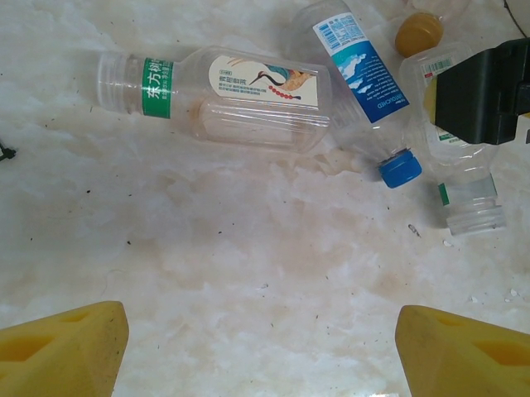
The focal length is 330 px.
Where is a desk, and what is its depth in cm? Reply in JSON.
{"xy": [248, 248], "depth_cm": 25.2}
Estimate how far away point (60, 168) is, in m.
0.23
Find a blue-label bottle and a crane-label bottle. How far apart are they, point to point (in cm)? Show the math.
Blue-label bottle: at (365, 83), depth ≈ 24.8 cm
Crane-label bottle: at (241, 99), depth ≈ 21.7 cm
Difference across the image ≈ 9.6 cm
Depth difference = 24.8 - 21.7 = 3.1 cm
Distance = sqrt(difference across the image^2 + depth difference^2) = sqrt(9.6^2 + 3.1^2) = 10.1 cm
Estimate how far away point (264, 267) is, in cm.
25.2
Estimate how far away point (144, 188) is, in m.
0.24
